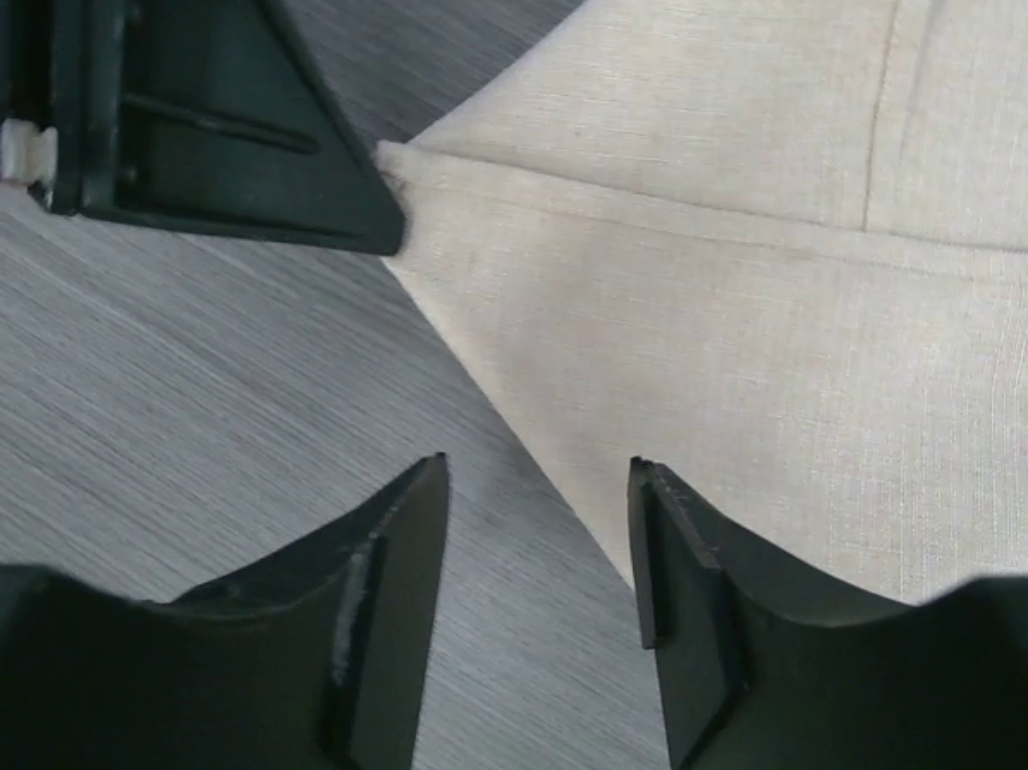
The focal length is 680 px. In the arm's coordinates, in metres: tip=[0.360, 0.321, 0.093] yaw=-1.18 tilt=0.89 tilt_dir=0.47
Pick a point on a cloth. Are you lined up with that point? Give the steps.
Cloth: pixel (774, 279)
Going straight down, the gripper lands at: (564, 456)
Gap right in the image ≈ 0.067 m
Gap up in the image ≈ 0.058 m
Image right, in the arm's axes = (cos(yaw), sin(yaw)) = (cos(-1.18), sin(-1.18)) = (0.381, -0.925)
Image up, in the arm's axes = (-sin(yaw), cos(yaw)) = (0.925, 0.381)
Move = gap right × image right + gap up × image up = 0.067 × (0.381, -0.925) + 0.058 × (0.925, 0.381) = (0.079, -0.040) m
Goal = tip + move = (0.360, 0.321) + (0.079, -0.040) = (0.439, 0.281) m
Length of the move = √(0.079² + (-0.040)²) = 0.089 m
Lined up (within 0.02 m)? 0.089 ≥ 0.02, so no
